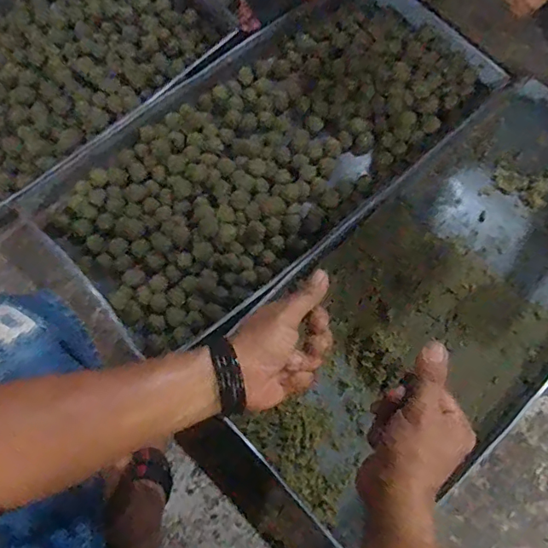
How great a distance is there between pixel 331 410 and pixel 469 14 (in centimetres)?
84.0

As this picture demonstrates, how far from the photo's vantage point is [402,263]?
0.789 m

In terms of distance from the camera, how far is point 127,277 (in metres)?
0.751

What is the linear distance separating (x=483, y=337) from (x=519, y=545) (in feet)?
0.989

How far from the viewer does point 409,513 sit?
313mm

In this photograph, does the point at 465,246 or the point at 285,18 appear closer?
the point at 465,246

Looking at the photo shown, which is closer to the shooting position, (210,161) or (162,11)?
(210,161)

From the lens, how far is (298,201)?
816 mm

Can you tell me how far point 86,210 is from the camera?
0.786 m

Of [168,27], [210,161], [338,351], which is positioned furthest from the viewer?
[168,27]

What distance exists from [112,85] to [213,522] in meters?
0.739

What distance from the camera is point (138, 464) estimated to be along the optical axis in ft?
1.953

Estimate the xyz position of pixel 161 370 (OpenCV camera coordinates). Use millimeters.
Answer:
(-83, 71, 346)

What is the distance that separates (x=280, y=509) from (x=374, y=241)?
0.434m

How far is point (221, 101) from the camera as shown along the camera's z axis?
0.879m

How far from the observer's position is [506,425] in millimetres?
673

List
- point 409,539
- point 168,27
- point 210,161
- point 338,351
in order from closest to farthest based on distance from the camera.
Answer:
point 409,539 < point 338,351 < point 210,161 < point 168,27

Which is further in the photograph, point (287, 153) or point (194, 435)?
point (287, 153)

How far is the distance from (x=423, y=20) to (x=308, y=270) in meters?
0.548

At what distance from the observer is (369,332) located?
74.4cm

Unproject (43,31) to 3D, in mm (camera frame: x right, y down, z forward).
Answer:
(-423, -442, 905)

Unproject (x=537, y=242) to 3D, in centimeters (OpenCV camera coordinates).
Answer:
(44.7, -5.1, 85.2)

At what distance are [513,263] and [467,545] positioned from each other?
0.452 metres
